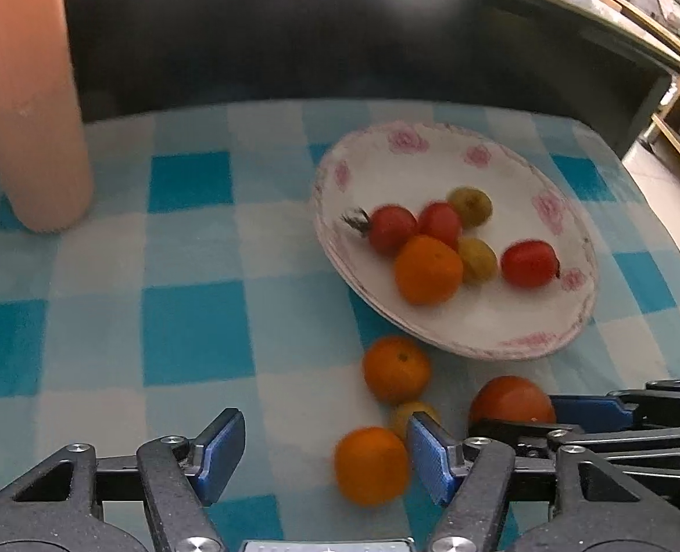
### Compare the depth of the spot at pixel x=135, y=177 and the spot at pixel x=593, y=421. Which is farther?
spot at pixel x=135, y=177

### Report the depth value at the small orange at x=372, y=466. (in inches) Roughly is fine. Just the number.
6

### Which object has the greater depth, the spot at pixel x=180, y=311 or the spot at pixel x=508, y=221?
spot at pixel x=508, y=221

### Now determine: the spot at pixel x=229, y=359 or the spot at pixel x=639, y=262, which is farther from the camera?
spot at pixel x=639, y=262

